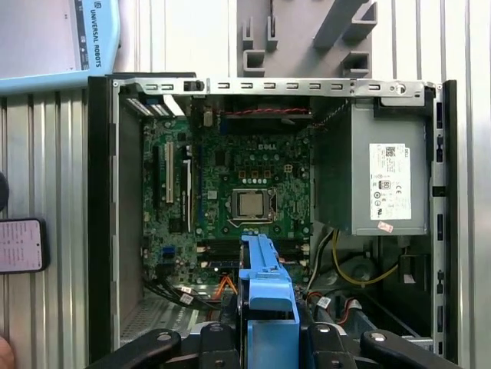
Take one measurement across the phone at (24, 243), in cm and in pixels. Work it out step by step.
Physical size ≈ 8.0 cm
Edge pixels: (24, 218), (24, 273)
Size in the image = 273 - 218 = 55 px
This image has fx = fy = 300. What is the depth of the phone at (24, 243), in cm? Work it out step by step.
Distance from the camera = focal length · physical size / size in the image = 300 · 8.0 / 55 = 43.6 cm
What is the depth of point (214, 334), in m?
0.10
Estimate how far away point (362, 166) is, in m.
0.31
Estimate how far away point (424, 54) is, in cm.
47.1
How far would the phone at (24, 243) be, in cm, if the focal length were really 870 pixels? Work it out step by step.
Distance from the camera = focal length · physical size / size in the image = 870 · 8.0 / 55 = 126.5 cm
